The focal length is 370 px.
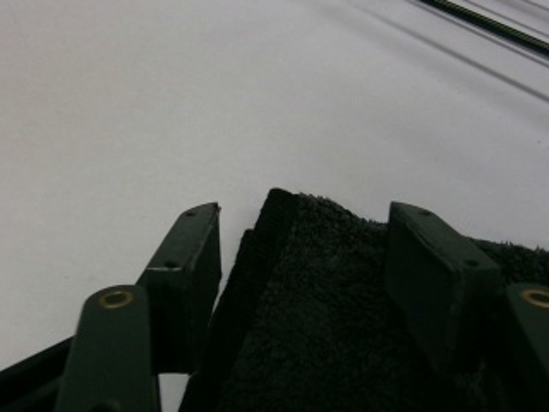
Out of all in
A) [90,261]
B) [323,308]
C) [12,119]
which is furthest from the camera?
[12,119]

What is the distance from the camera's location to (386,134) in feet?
0.497

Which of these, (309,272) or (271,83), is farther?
(271,83)

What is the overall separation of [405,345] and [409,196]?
65 millimetres

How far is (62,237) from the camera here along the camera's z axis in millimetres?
134

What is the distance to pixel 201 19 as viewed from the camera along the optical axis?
188 mm

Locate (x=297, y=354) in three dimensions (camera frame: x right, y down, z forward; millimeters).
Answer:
(5, 34, 85)

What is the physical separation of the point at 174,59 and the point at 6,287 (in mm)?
118

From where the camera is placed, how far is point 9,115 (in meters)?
0.162

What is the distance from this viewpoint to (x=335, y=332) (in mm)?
88

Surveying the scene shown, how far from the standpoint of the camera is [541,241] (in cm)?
12.8

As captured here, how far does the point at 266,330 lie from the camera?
87mm

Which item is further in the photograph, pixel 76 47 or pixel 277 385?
pixel 76 47

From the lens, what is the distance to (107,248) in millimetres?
132

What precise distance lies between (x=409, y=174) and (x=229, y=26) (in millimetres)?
115

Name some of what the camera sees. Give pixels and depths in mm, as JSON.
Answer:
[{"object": "white table", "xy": [81, 129], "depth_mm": 157}, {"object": "folded black towel", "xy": [355, 316], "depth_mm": 89}]

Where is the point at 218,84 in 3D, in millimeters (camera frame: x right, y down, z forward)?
(-25, -54, 167)
